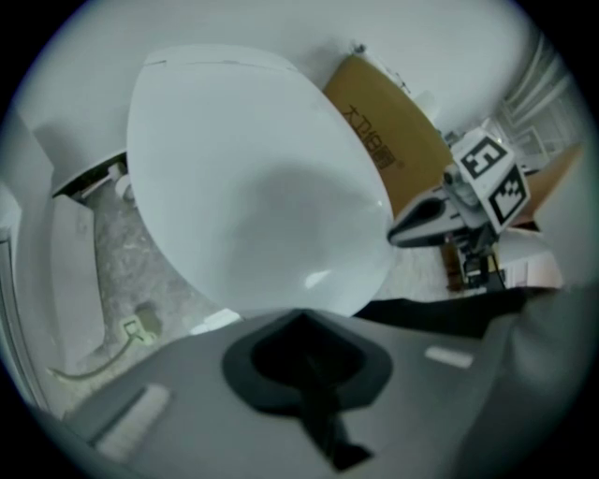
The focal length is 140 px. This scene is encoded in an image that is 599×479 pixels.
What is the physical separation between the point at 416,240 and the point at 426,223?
27mm

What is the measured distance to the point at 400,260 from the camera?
1.13 m

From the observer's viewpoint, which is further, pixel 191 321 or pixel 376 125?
pixel 376 125

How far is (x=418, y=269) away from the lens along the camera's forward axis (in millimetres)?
1331

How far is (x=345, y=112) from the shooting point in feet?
1.65

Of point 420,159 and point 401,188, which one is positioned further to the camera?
point 401,188

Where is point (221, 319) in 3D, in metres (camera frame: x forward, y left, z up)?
(0.441, 0.296, -0.294)

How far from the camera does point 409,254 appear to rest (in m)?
1.27

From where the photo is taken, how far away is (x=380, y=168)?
51.1 centimetres

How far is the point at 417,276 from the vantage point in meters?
1.29

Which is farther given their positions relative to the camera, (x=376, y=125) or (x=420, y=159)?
(x=376, y=125)

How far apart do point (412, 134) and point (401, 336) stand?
634mm

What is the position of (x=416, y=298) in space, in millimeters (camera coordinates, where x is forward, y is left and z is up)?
(1189, -1230, -626)

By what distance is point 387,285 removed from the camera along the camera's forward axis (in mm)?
951

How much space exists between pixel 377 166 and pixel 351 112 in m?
0.28

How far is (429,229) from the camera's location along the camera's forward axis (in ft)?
0.46

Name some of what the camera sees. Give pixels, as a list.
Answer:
- lid (254,188)

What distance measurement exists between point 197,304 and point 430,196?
68.0 cm
